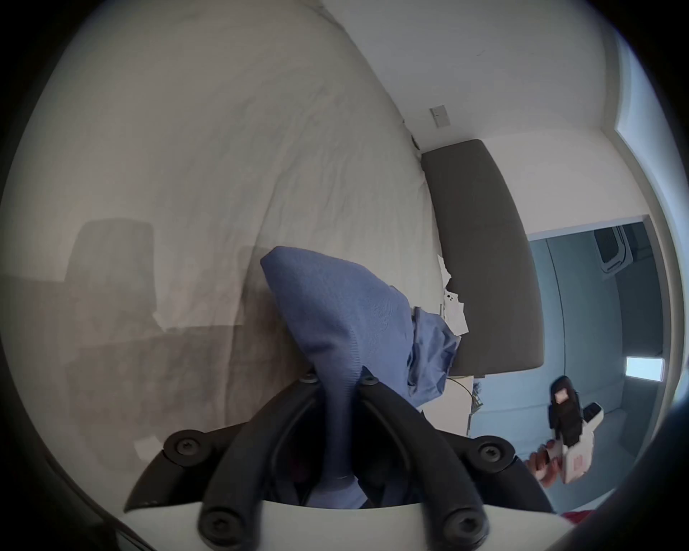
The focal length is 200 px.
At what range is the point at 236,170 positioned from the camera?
0.109 m

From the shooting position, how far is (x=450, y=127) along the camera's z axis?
1.049m

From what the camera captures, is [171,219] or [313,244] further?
[313,244]

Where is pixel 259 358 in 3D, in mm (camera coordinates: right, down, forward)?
(-52, 49, 110)

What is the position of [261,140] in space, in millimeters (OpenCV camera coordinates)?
(-65, -105, 127)

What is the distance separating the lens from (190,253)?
84mm

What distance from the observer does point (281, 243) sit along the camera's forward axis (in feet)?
0.453

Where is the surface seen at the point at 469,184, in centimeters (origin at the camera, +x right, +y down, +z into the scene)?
(76.3, -56.4, 101.8)

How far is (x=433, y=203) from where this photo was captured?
44.77 inches

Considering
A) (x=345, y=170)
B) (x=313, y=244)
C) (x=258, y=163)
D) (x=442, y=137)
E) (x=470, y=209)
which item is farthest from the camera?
(x=442, y=137)

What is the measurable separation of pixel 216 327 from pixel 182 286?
0.028 metres

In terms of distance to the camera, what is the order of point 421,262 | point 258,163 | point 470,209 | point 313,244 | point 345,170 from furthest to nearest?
1. point 470,209
2. point 421,262
3. point 345,170
4. point 313,244
5. point 258,163

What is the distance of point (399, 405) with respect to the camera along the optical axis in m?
0.067

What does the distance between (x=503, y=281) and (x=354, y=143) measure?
943mm

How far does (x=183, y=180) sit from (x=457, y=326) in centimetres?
101.2

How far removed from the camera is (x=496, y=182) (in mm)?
916

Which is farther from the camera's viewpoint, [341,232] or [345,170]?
[345,170]

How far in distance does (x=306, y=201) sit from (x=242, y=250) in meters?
0.079

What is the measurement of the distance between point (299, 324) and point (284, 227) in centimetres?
7.4

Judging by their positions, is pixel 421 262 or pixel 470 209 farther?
pixel 470 209

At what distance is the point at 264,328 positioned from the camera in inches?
4.64

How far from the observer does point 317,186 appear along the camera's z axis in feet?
0.592

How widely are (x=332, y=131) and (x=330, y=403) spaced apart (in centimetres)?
28.7
